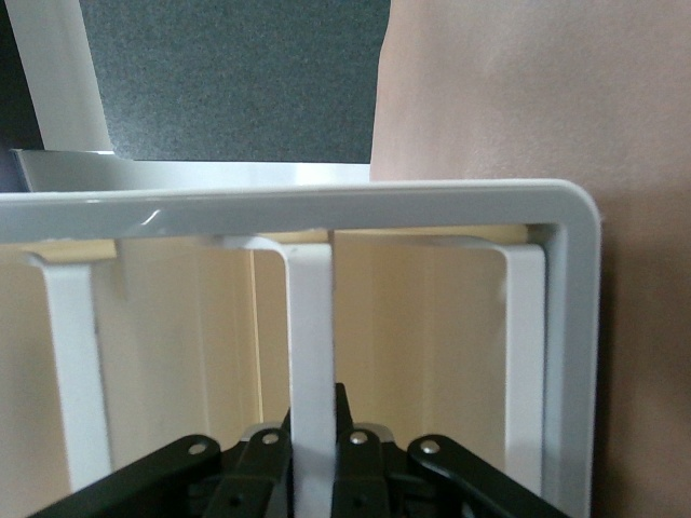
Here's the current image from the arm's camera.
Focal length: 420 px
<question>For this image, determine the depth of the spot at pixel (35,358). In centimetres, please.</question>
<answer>That's 17.9 centimetres.</answer>
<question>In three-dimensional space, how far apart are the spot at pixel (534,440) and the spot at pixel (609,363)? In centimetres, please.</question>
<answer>Roughly 3.5 centimetres in a straight line.</answer>
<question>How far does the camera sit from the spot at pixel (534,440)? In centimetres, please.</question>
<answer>It's roughly 13.5 centimetres from the lens.</answer>
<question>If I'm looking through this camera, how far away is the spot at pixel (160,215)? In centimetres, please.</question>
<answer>I'd estimate 10.9 centimetres.</answer>
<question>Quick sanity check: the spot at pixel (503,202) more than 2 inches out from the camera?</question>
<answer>yes</answer>
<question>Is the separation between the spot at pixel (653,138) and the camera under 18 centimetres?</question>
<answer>yes</answer>
